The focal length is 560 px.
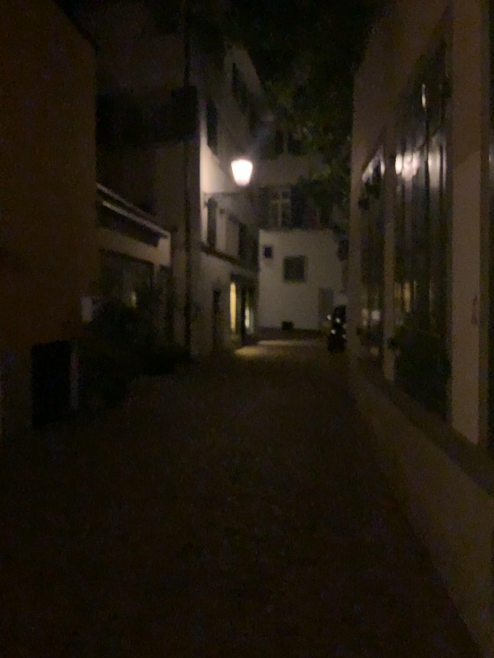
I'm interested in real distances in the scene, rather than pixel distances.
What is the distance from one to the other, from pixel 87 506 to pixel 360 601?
217cm

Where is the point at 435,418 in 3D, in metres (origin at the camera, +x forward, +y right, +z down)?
(3.16, 1.07, 0.55)

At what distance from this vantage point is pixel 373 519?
3838 millimetres

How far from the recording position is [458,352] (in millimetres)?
2828

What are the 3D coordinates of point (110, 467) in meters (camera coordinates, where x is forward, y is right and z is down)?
(4.97, -1.21, 1.30)

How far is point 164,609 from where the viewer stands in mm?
2793

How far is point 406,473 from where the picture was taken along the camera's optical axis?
4031 millimetres

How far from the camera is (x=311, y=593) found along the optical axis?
2.90 m

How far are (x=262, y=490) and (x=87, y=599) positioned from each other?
6.05ft

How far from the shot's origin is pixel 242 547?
346cm

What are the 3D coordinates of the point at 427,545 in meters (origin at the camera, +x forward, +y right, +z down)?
(3.31, 1.07, 1.32)

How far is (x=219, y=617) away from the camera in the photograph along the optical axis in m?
2.71

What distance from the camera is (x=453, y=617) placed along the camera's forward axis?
2.65 m

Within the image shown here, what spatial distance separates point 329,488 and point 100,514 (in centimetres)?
179

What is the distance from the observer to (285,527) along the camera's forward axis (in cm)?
377
